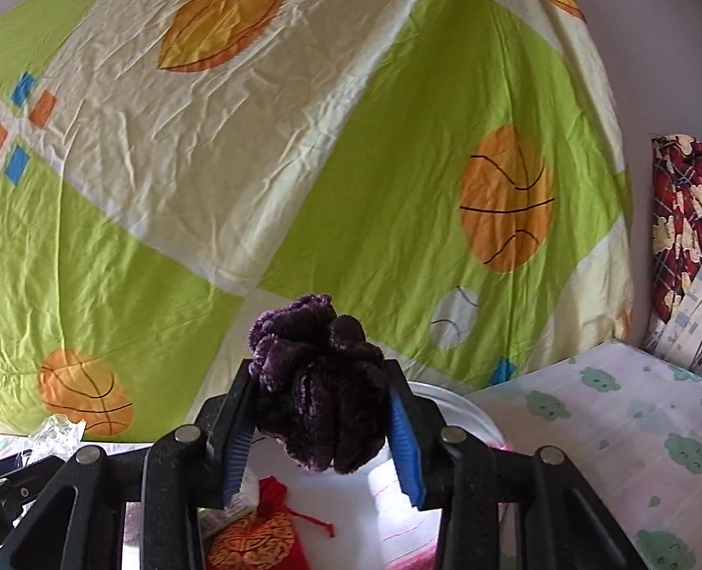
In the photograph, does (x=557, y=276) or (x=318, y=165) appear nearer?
(x=318, y=165)

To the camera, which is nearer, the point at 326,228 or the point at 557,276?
the point at 326,228

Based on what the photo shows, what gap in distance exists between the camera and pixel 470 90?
325mm

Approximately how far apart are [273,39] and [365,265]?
0.828 feet

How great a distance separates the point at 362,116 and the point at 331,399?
0.920 ft

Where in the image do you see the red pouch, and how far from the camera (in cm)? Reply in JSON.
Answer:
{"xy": [258, 546], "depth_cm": 17.4}

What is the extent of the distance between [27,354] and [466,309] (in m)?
0.541

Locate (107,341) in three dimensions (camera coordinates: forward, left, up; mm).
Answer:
(298, 259, -62)

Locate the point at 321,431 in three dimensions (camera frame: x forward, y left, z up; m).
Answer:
(0.096, 0.008, -0.044)

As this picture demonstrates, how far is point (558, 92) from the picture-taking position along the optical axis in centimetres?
32.3

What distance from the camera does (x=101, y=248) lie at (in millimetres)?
276

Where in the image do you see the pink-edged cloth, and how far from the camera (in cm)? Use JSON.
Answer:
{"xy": [398, 538], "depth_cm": 18.2}

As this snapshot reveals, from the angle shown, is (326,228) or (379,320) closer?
(326,228)

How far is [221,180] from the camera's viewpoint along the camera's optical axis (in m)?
0.293

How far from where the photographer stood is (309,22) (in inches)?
10.62

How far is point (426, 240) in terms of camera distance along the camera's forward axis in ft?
1.172

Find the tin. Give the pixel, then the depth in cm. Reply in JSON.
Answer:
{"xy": [476, 412], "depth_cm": 26.2}

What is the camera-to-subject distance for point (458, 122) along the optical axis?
333 millimetres

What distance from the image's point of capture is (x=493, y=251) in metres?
0.363

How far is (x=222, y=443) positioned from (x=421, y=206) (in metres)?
0.321
